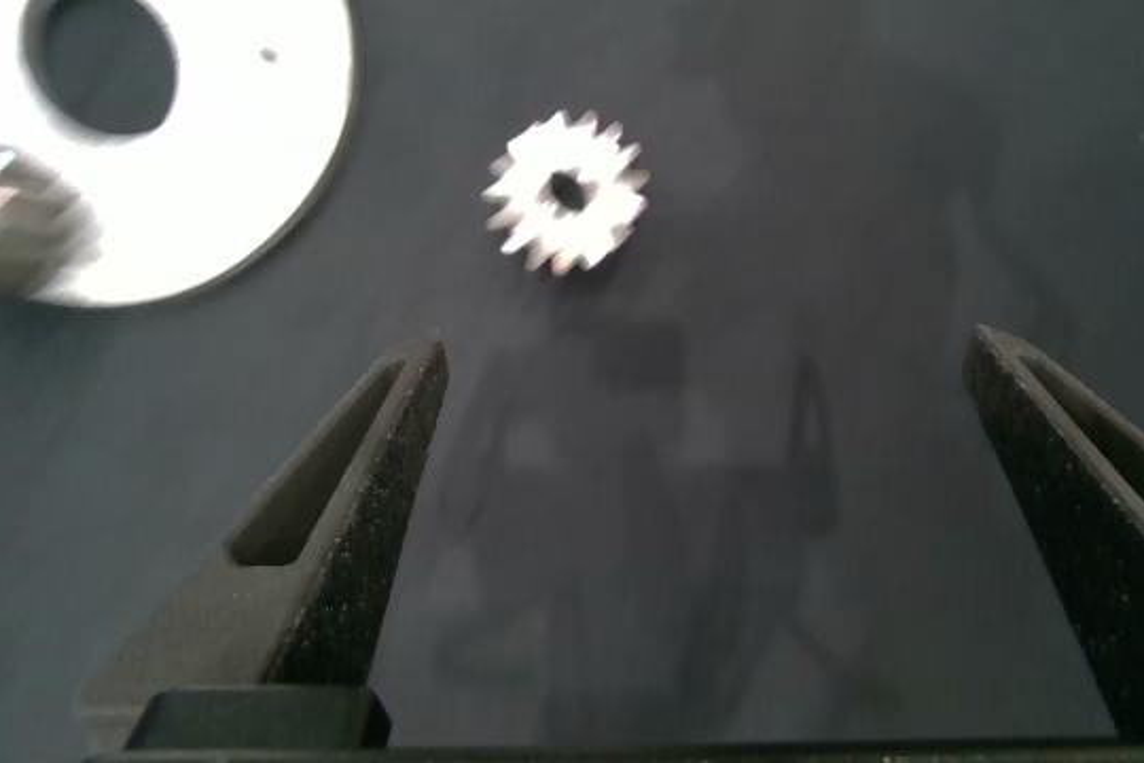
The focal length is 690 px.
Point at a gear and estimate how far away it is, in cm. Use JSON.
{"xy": [566, 189], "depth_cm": 20.4}
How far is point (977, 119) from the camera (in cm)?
22.4
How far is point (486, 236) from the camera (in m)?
0.22
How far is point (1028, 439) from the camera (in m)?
0.10
